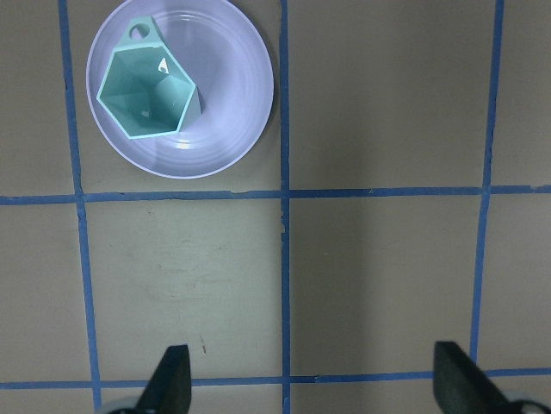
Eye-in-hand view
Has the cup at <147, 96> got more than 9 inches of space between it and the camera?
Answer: yes
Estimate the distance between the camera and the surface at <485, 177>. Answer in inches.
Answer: 18.9 inches
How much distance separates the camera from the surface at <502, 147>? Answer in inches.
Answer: 18.7 inches
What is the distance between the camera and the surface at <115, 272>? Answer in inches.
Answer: 19.2 inches
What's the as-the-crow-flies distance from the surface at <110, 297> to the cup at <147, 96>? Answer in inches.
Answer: 9.7 inches
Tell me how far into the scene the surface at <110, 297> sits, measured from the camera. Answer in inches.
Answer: 19.4 inches
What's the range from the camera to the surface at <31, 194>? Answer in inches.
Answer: 18.5 inches
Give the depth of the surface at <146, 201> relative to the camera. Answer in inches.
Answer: 18.7 inches
